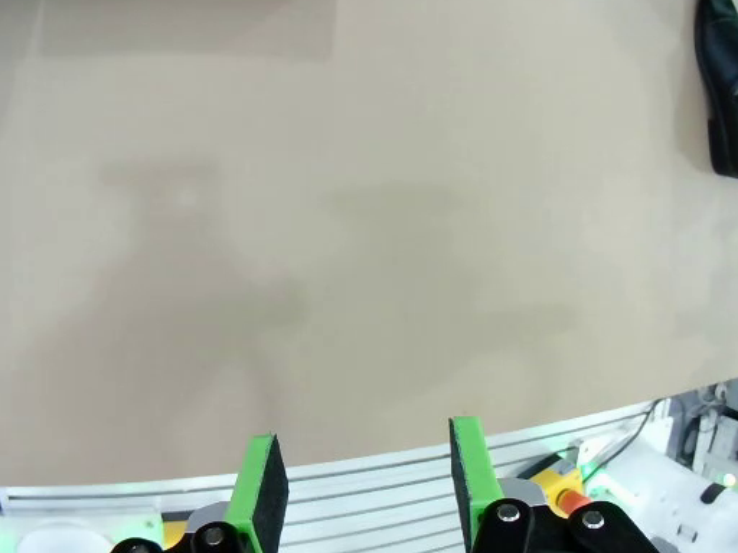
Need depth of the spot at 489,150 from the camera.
0.438 metres

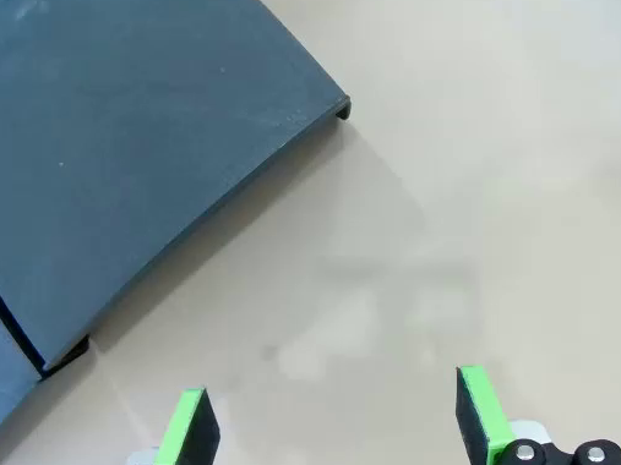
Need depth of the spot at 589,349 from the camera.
0.211 metres

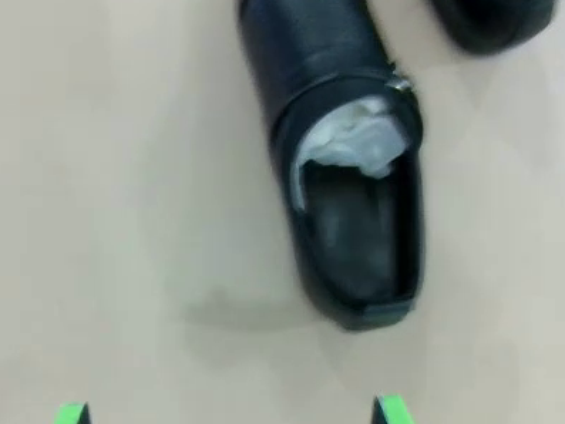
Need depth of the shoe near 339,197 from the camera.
0.299 metres

